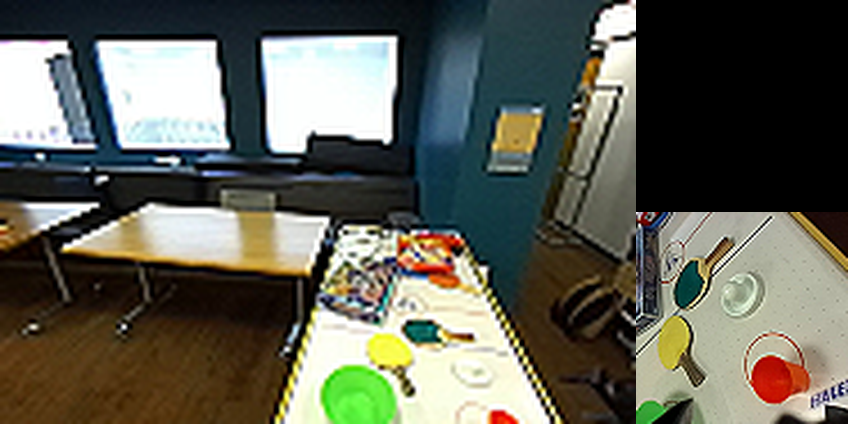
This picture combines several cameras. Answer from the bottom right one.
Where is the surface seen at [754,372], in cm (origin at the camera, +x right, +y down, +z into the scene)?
(2.0, 8.8, 34.1)

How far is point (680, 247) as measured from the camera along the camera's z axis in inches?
28.41

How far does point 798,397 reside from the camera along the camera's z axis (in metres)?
0.37

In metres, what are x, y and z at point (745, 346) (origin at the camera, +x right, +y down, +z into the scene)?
(0.007, 0.063, 0.460)

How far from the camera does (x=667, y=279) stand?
2.423 feet

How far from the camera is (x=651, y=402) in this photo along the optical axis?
1.712 ft

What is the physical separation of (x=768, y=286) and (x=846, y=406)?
258mm

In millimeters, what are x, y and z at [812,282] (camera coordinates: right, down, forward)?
(129, -66, 393)

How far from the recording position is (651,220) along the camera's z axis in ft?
2.74

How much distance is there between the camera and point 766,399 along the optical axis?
32.1 centimetres

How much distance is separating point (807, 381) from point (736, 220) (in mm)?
444

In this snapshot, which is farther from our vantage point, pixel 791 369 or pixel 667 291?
pixel 667 291

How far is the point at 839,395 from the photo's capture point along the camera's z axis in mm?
328

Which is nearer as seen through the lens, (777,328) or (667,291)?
(777,328)

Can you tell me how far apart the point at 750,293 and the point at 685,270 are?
0.29 meters

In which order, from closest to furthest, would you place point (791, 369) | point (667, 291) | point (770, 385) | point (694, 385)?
point (791, 369)
point (770, 385)
point (694, 385)
point (667, 291)

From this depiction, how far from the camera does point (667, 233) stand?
31.99 inches

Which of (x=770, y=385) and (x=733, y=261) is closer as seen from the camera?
(x=770, y=385)

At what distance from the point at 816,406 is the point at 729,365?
20.3 cm

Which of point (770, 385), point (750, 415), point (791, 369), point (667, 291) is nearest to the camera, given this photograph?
point (791, 369)

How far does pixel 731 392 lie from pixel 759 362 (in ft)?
0.52

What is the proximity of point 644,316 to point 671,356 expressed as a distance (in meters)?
0.17

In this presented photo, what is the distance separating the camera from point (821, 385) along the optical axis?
13.69 inches
